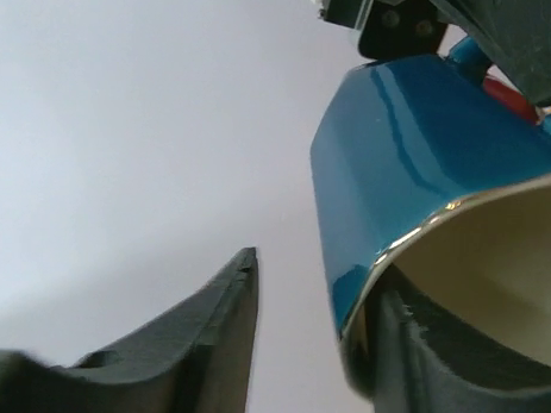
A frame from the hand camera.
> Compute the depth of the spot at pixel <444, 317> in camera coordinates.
~9.4 cm
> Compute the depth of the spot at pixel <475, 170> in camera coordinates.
~10.4 cm
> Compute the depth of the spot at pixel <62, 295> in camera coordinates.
~56.6 cm
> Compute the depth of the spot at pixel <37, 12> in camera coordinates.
~50.3 cm
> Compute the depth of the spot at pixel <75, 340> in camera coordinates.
~57.8 cm
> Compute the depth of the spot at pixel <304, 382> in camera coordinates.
~58.0 cm
